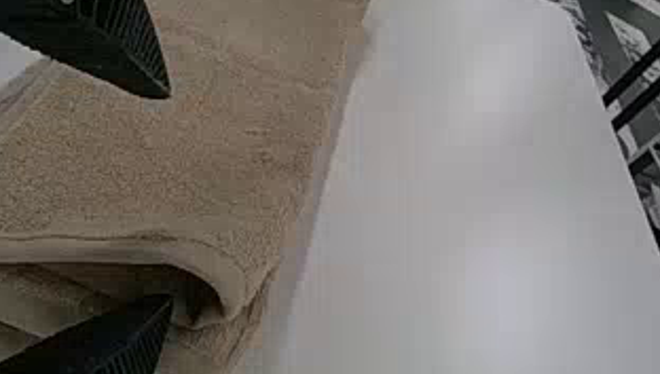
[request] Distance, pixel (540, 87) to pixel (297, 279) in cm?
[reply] Approximately 39.8 cm
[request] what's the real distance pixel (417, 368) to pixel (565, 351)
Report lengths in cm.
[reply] Approximately 11.1 cm
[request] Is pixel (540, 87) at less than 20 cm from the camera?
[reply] No
